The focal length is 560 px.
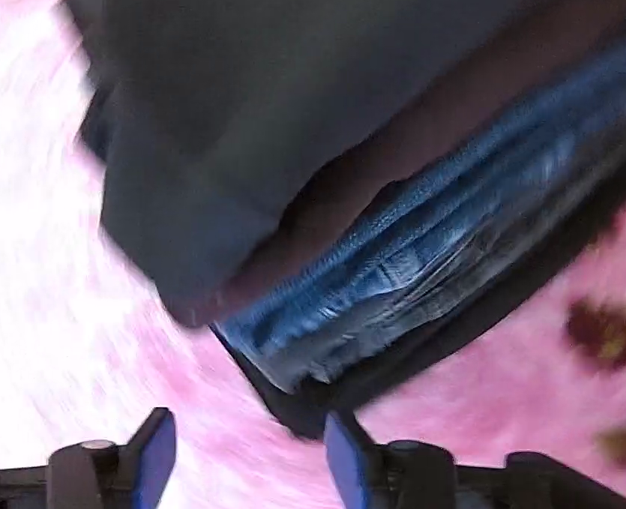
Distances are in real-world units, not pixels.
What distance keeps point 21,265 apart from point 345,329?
0.34 metres

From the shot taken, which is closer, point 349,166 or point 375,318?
point 349,166

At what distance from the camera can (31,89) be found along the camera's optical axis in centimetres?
55.6

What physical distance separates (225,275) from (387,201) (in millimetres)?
70

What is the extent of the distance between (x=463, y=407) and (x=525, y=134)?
0.15m

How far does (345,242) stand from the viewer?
22.4 cm

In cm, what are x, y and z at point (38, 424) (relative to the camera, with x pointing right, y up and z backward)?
(-21.5, -13.3, -38.8)

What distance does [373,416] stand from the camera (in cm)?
31.4

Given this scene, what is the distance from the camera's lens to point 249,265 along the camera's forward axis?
0.21 metres

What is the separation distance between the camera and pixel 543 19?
207 millimetres

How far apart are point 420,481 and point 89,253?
1.327ft

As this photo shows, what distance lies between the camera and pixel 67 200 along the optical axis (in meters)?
0.47

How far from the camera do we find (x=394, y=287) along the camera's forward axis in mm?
249

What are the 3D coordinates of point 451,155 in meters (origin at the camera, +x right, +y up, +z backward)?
(0.056, 0.040, -0.220)

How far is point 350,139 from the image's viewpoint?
0.642 feet

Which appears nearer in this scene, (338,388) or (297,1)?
(297,1)

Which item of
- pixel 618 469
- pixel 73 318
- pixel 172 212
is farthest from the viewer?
pixel 73 318

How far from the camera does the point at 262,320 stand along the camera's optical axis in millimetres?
234

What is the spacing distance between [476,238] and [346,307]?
0.07 metres

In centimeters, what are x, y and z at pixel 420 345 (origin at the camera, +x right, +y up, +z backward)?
(6.0, -4.9, -30.1)

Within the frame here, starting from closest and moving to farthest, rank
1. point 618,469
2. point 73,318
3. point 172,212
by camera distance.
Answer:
point 172,212
point 618,469
point 73,318

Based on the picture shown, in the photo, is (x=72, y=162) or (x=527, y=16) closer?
(x=527, y=16)

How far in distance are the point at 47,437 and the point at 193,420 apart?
134 mm
